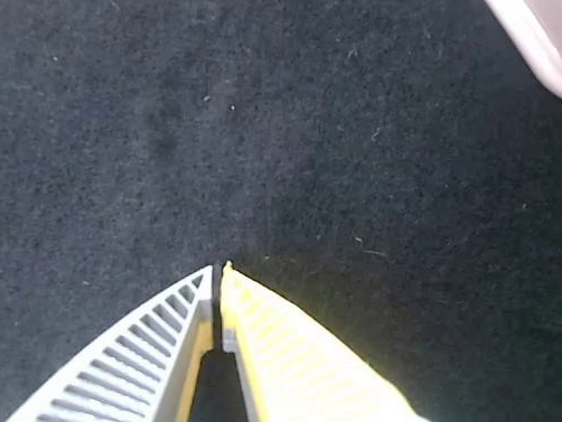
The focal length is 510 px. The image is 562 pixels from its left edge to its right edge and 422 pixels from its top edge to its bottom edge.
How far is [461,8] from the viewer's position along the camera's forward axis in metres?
0.15

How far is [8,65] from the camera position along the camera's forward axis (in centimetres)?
13.6

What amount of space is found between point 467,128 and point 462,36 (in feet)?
0.09

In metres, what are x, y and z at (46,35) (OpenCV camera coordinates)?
(-0.065, -0.049, 0.137)

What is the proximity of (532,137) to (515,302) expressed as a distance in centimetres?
4.5

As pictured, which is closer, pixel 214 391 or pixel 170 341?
pixel 170 341

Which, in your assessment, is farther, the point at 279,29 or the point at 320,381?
the point at 279,29

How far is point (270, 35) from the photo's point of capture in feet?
0.47

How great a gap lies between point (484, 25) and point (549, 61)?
2.0cm

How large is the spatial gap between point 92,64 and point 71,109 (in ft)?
0.04

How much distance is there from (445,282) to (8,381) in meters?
0.12

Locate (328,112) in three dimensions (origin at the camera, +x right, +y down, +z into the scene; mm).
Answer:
(13, -27, 142)

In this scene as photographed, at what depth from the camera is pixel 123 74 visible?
0.453 feet

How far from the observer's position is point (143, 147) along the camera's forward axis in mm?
137

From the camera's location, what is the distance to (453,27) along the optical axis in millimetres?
146

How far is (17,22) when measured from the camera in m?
0.14

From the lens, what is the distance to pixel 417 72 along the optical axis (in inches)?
5.69

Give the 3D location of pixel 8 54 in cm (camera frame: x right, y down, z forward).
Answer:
(-7.5, -4.3, 13.6)

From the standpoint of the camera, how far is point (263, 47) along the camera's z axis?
0.14 metres

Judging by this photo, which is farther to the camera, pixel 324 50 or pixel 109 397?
pixel 324 50

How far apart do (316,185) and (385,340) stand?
0.149 ft
